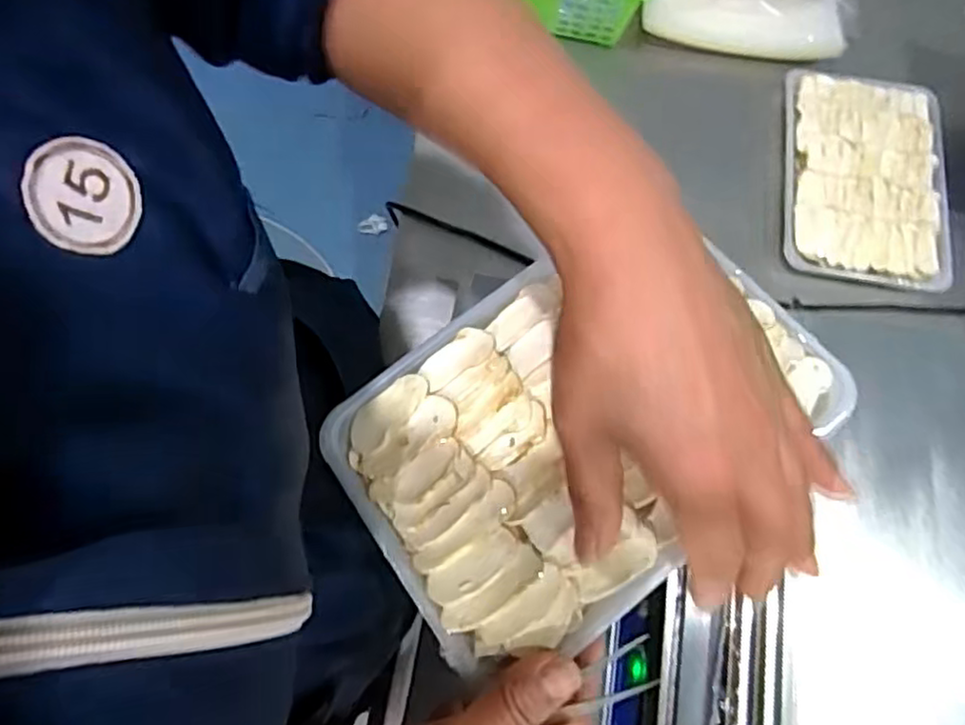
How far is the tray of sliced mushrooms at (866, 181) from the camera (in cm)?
68.3
